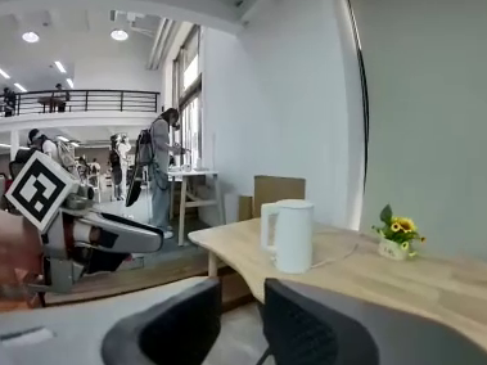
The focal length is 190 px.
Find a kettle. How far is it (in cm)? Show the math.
Location: (292, 248)
Edge pixels: (261, 236), (311, 236)
Apparent size = 311 - 261 = 50 px
Physical size ≈ 17.2 cm
Distance = focal length · physical size / apparent size = 190 · 17.2 / 50 = 65.4 cm
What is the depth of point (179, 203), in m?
2.854
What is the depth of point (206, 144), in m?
2.987
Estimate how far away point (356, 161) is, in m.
1.142
